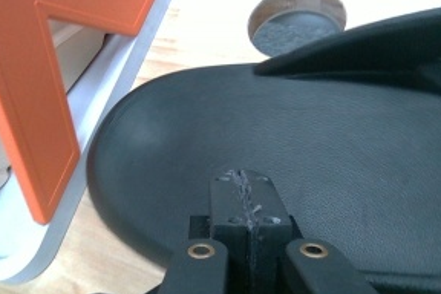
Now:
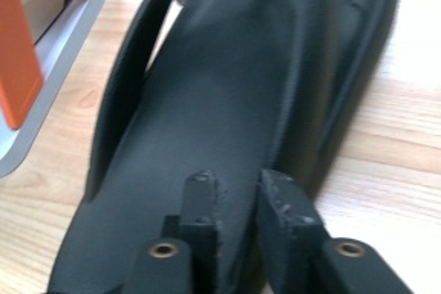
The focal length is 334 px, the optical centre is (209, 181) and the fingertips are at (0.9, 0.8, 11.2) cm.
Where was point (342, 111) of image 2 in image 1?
out of view
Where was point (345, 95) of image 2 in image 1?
out of view
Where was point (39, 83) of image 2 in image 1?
[74, 157]
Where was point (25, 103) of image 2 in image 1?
[56, 187]
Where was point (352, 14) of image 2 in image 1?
out of view
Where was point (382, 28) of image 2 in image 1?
out of view
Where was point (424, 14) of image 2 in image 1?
out of view
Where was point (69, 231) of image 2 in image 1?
out of view
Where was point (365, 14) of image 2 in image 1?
out of view
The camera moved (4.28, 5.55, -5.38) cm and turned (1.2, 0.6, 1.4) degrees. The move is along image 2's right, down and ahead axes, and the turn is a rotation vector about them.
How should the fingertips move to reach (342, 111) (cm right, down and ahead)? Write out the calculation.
Match in image 1: out of view, so can't triangulate
Depth by eye ≈ 15.3 cm
Right of the camera = (x − centre x) × depth ÷ focal length = (342 − 209) × 15.3 ÷ 334 = 6.1 cm
Down from the camera = (y − centre y) × depth ÷ focal length = (111 − 181) × 15.3 ÷ 334 = -3.2 cm
From the fingertips = (right, down, depth) − fingertips = (6.1, -3.2, 15.3) − (0.9, 0.8, 11.2) = (5.2, -4.0, 4.1) cm
Between the fingers? no
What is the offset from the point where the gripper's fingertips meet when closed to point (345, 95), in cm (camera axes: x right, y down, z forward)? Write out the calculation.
Match in image 1: out of view, so can't triangulate
Depth by eye ≈ 15.3 cm
Right of the camera = (x − centre x) × depth ÷ focal length = (345 − 209) × 15.3 ÷ 334 = 6.2 cm
Down from the camera = (y − centre y) × depth ÷ focal length = (95 − 181) × 15.3 ÷ 334 = -3.9 cm
From the fingertips = (right, down, depth) − fingertips = (6.2, -3.9, 15.3) − (0.9, 0.8, 11.2) = (5.3, -4.7, 4.1) cm
Between the fingers? no
